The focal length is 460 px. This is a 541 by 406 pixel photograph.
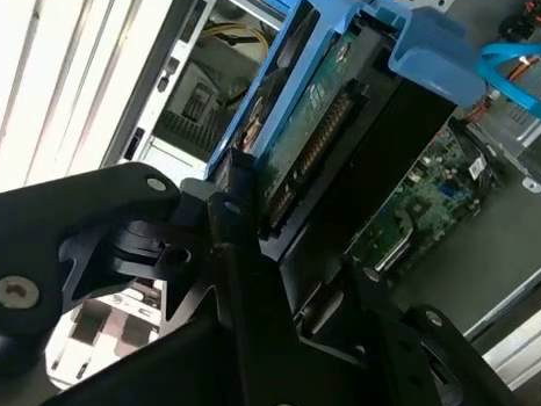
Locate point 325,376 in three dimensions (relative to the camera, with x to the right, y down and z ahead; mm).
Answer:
(10, 31, 82)

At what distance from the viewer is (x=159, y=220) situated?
109 mm

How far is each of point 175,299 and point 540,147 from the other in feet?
1.105

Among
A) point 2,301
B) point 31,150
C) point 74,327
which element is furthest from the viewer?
point 74,327

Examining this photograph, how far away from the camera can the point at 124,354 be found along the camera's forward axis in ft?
1.470

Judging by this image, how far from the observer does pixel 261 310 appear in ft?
0.268

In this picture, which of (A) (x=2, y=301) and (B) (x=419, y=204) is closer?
(A) (x=2, y=301)

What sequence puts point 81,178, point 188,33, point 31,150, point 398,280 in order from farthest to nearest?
point 398,280 > point 31,150 > point 188,33 > point 81,178

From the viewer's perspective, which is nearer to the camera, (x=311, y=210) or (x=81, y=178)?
(x=81, y=178)

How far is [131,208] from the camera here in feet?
0.323

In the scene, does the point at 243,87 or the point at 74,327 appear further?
the point at 74,327

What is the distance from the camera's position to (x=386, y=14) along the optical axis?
0.387 feet

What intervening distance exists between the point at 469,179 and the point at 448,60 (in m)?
0.430

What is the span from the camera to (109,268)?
10.2 cm

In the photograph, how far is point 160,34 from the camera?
10.92 inches

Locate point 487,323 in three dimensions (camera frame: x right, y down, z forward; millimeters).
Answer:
(184, 103, 396)

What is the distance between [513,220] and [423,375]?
0.413m

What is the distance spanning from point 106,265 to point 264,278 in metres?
0.037

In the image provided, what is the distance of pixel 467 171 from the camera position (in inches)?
19.27

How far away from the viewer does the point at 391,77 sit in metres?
0.107

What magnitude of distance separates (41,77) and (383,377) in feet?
1.587

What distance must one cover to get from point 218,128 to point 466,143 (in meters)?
0.213

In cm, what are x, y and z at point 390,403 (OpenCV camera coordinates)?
(2.0, 3.4, 7.6)
